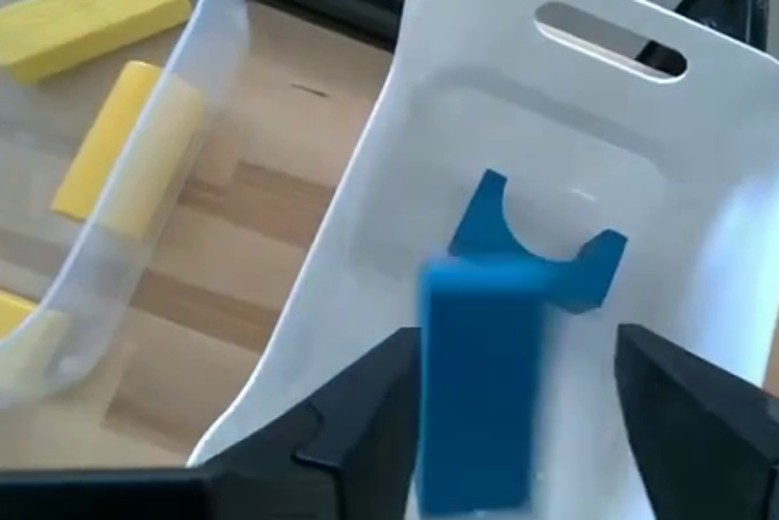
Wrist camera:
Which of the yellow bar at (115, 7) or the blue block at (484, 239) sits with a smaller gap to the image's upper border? the yellow bar
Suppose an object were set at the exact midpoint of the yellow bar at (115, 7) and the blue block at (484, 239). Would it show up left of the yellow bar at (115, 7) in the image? no
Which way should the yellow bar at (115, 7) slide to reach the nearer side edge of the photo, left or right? left
